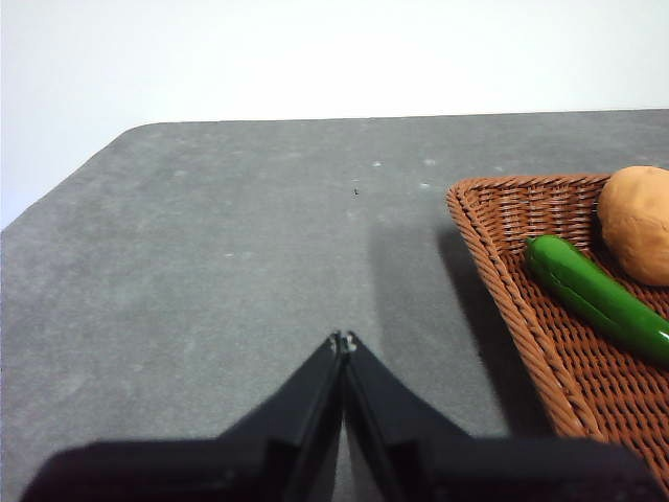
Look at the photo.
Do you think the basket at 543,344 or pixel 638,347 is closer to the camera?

basket at 543,344

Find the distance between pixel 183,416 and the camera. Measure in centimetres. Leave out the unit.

26.5

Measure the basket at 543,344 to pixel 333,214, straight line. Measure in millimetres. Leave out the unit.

285

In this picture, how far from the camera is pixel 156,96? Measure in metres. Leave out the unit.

0.717

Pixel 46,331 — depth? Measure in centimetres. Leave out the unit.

32.9

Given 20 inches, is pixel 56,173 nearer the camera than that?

no

